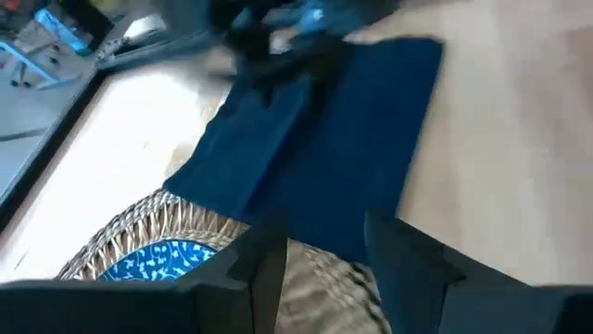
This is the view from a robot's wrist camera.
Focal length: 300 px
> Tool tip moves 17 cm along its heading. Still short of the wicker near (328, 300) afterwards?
No
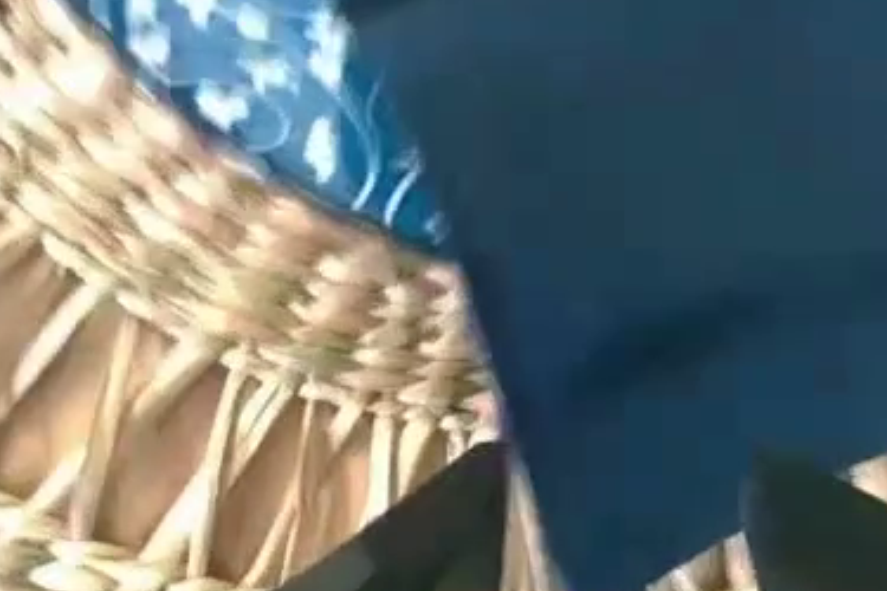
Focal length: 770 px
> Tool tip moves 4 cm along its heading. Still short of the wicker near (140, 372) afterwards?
No
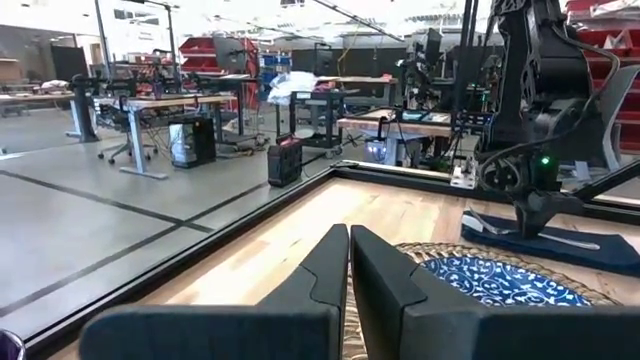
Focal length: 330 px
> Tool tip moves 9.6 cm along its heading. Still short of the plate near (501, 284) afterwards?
Yes
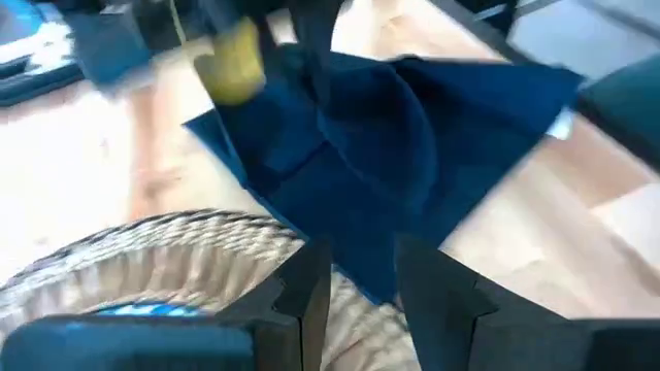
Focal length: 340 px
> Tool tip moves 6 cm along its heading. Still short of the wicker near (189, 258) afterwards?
Yes
